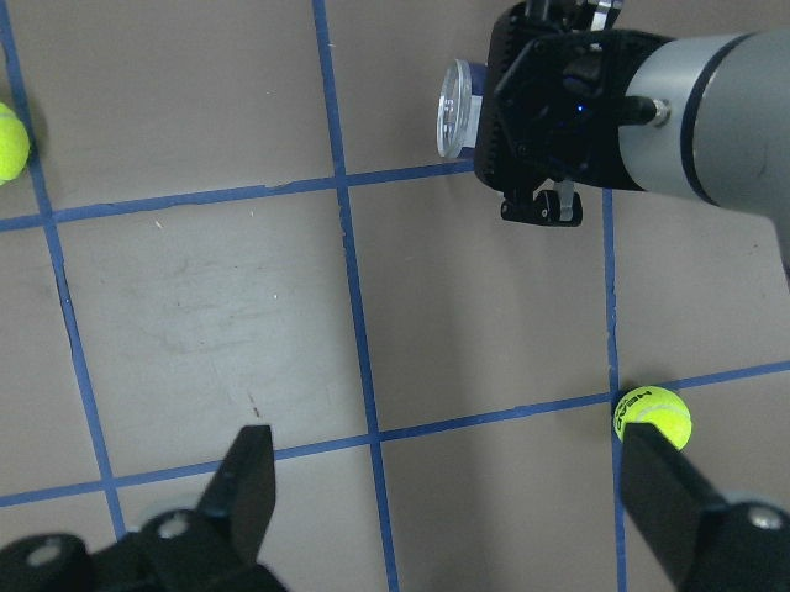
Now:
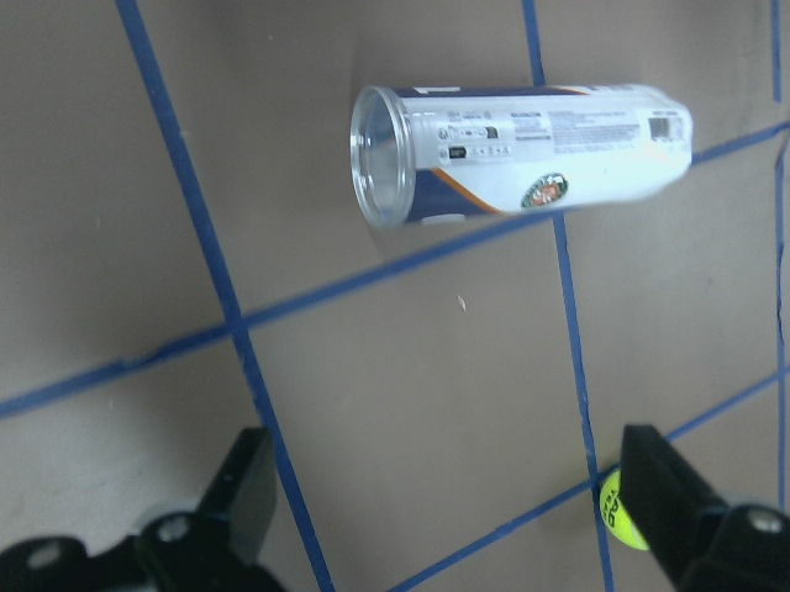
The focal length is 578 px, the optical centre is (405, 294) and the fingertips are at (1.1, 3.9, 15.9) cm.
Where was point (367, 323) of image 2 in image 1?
[433, 205]
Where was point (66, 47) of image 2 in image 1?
out of view
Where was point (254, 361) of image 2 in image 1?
[348, 210]
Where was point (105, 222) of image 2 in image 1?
[272, 93]
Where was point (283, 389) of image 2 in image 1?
[364, 236]
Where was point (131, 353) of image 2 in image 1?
[270, 183]
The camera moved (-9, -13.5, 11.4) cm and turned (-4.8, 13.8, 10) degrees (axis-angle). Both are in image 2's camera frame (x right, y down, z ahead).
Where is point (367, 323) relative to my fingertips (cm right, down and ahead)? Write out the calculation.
Same point in image 1: (433, 205)
Lens distortion: small
Corrected for the turn = (433, 205) rotated by (4.8, -13.8, -10) degrees = (271, 161)
Shift in y = 161 - 323 = -162 px
Pixels from centre = 161 - 294 = -133 px
Depth = (focal length × move down - pixels from centre × move ahead) / shift = (578 × (-13.5) - (-133) × 11.4) / (-162) = (-7803 - (-1516.2)) / (-162) = -6286.8 / (-162) = 38.8 cm
Right of the camera = (x - centre x) × depth / focal length = (367 - 405) × 38.8 / 578 = -2.6 cm
Down from the camera = (y - centre y) × depth / focal length = (323 - 294) × 38.8 / 578 = 1.9 cm
From the fingertips = (right, down, depth) - fingertips = (-2.6, 1.9, 38.8) - (1.1, 3.9, 15.9) = (-3.7, -2.0, 22.9) cm
Between the fingers? no
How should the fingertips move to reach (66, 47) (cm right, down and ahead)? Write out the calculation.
Same point in image 1: out of view, so can't triangulate
Depth by eye ≈ 28.3 cm
Right of the camera = (x - centre x) × depth / focal length = (66 - 405) × 28.3 / 578 = -16.6 cm
Down from the camera = (y - centre y) × depth / focal length = (47 - 294) × 28.3 / 578 = -12.1 cm
From the fingertips = (right, down, depth) - fingertips = (-16.6, -12.1, 28.3) - (1.1, 3.9, 15.9) = (-17.7, -16.0, 12.4) cm
Between the fingers? no
